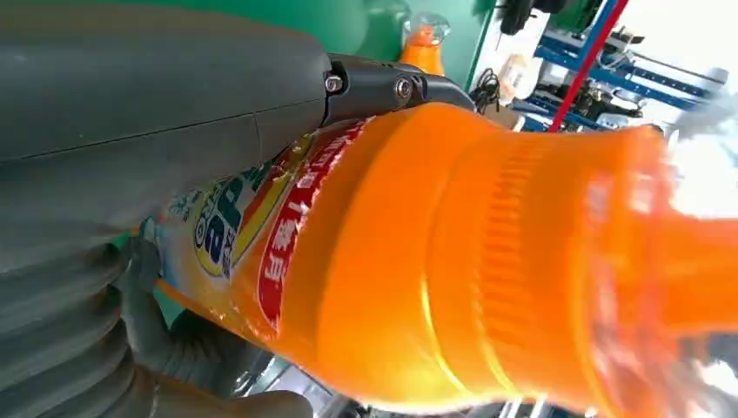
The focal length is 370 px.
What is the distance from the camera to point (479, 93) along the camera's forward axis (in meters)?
0.902
